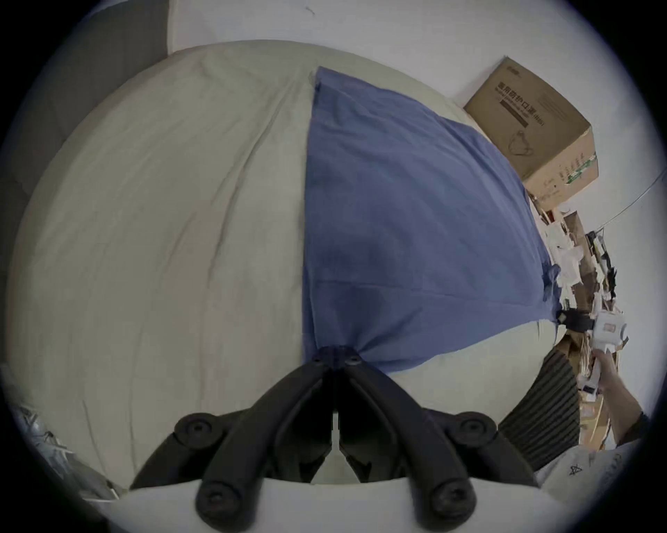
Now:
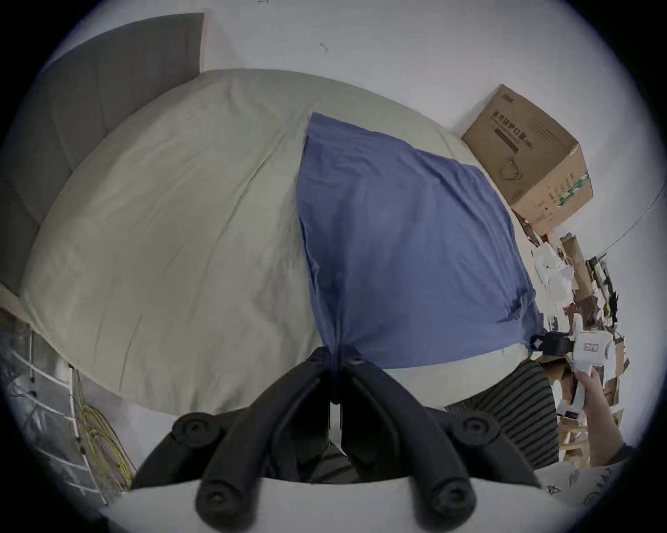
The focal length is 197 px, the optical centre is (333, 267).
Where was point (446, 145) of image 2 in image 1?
[453, 112]
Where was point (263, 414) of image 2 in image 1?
on the gripper
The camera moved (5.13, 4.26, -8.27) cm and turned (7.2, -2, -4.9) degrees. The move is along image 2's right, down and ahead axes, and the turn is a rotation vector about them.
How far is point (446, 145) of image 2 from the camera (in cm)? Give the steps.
Same point in image 1: (453, 112)
Lens distortion: too large to triangulate
Depth ≈ 62.1 cm
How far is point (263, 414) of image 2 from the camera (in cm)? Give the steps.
Same point in image 1: it moves with the camera, so can't triangulate
Depth ≈ 5.1 cm
